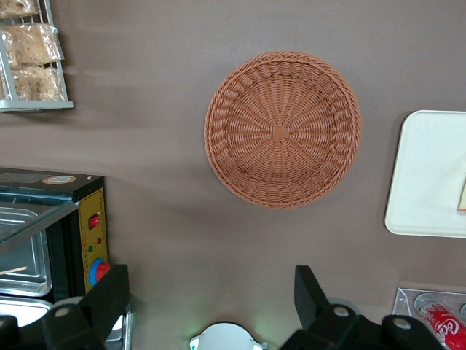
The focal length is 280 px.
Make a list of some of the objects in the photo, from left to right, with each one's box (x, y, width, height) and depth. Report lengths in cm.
gray wire rack: [0, 0, 74, 112]; 53.5 cm
metal baking tray: [0, 207, 52, 90]; 57.8 cm
packaged bread: [0, 66, 64, 35]; 54.0 cm
black toaster oven: [0, 168, 109, 135]; 53.8 cm
packaged bread: [1, 23, 62, 45]; 52.3 cm
round wicker basket: [205, 52, 156, 157]; 56.9 cm
white tray: [385, 111, 81, 127]; 58.8 cm
red soda can: [414, 293, 52, 57]; 57.9 cm

